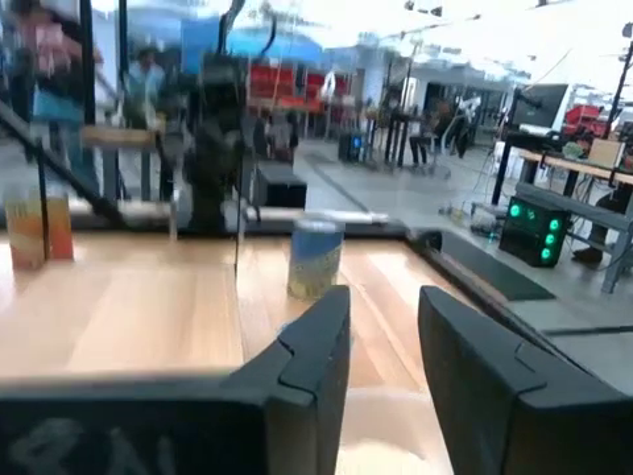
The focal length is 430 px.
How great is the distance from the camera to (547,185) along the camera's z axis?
4173mm

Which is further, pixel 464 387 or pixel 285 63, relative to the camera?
pixel 285 63

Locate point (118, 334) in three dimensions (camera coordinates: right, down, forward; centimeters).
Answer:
(-16.3, 8.0, 36.4)

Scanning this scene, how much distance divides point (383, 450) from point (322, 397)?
27.9 centimetres

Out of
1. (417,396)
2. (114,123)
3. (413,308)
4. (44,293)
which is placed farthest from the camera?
(114,123)

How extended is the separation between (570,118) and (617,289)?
1.812 m

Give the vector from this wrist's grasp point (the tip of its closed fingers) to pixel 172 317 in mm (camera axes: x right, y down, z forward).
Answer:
(-148, 54, 289)

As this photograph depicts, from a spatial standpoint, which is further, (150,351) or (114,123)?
(114,123)

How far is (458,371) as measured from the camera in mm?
76

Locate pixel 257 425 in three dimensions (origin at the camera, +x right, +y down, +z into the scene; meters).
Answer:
(-0.005, 0.015, 0.035)

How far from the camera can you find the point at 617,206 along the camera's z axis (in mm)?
3413

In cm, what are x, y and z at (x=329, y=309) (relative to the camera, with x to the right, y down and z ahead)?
(0.3, 1.5, 8.9)

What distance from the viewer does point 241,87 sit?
0.572 m

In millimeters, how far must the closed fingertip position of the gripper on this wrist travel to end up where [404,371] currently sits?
347

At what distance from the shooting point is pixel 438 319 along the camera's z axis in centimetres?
8.5

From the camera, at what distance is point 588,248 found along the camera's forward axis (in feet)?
13.199

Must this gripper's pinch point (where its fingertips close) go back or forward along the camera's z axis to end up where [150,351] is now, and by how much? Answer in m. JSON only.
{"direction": "forward", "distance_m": 0.235}

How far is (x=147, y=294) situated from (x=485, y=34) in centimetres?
569.2

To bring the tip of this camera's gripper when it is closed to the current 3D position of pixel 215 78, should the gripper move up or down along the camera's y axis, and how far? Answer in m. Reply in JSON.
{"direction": "up", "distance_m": 0.222}

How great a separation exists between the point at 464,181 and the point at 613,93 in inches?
75.12

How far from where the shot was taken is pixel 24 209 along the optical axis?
21.07 inches

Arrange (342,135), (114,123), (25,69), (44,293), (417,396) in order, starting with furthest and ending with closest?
1. (342,135)
2. (114,123)
3. (25,69)
4. (44,293)
5. (417,396)

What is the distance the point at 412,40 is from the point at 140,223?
529.7 centimetres

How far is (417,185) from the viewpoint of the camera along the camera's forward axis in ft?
17.932

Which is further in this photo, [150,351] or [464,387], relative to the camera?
[150,351]

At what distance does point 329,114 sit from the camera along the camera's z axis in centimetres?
542.8

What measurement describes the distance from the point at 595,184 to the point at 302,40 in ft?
11.715
